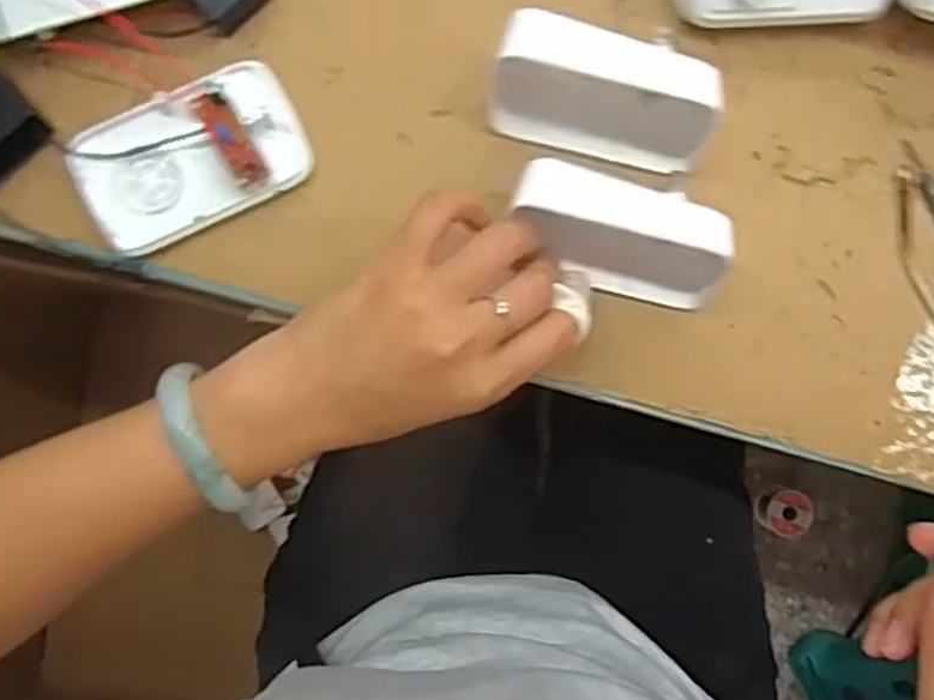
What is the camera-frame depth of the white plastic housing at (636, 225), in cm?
35.1
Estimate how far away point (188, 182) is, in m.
0.346
